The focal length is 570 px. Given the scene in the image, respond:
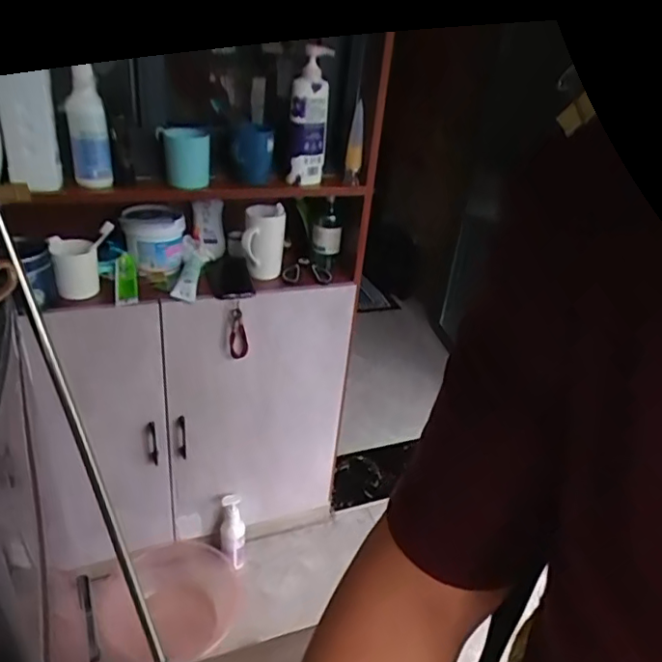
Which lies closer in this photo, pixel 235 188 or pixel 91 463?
pixel 235 188

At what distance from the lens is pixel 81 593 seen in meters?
1.259

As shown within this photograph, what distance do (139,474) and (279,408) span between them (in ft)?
1.141

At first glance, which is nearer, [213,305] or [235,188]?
[235,188]

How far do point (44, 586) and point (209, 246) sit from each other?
81.7 cm

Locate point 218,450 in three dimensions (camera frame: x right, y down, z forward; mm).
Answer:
(-266, 282, 1340)

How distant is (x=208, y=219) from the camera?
4.205 ft

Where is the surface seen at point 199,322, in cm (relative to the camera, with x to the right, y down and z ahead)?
(-26.9, -1.7, 115.5)

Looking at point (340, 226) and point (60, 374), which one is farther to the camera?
point (340, 226)

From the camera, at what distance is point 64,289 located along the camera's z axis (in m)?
1.036

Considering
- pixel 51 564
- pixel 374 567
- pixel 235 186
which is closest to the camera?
pixel 374 567

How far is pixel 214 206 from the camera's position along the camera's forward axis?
1250mm

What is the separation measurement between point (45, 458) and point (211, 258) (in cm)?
55.7

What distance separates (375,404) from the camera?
84.25 inches

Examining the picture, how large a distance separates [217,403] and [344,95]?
711mm

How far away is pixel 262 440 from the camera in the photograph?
54.89 inches

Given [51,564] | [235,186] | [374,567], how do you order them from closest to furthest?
[374,567], [235,186], [51,564]

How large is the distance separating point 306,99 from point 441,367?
1.544 m

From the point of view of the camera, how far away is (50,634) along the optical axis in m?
1.182

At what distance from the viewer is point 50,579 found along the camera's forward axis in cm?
124.9

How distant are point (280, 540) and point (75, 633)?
1.843 feet

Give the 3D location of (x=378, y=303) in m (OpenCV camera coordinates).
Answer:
(0.236, -0.136, 2.798)

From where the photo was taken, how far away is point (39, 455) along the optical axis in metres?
1.139
